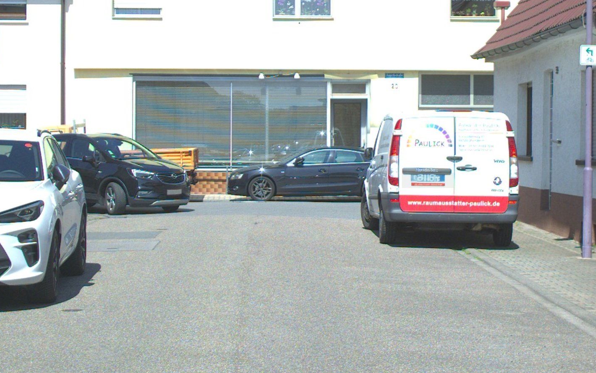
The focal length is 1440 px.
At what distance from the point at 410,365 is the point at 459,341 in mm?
1248

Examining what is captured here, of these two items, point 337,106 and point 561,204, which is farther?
point 337,106

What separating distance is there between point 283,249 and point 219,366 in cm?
954

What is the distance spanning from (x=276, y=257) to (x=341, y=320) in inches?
238

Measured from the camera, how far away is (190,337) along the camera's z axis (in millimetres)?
10843

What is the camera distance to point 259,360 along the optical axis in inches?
382

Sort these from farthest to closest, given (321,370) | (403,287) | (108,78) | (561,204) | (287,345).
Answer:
(108,78)
(561,204)
(403,287)
(287,345)
(321,370)

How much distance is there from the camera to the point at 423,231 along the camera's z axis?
20.3 meters

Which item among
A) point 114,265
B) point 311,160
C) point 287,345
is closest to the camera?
point 287,345

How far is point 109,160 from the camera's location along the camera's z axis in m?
29.9

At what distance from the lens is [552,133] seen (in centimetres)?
2397

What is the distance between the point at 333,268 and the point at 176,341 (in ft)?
19.8

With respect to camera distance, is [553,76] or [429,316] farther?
[553,76]

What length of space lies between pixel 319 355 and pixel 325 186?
25590 millimetres

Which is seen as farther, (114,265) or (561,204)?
(561,204)

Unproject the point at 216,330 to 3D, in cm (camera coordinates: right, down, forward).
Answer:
(-63, 111, 1115)

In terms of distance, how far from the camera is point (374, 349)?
33.9 feet

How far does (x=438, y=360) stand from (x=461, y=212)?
31.3 feet

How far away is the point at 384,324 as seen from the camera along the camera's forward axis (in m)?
11.8

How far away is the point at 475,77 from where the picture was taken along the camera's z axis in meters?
38.7

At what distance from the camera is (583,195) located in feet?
70.7

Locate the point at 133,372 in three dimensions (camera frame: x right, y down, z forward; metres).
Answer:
(-1.03, 1.16, 9.07)

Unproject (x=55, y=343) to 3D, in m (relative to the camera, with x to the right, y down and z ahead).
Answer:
(-1.80, 1.16, 10.68)
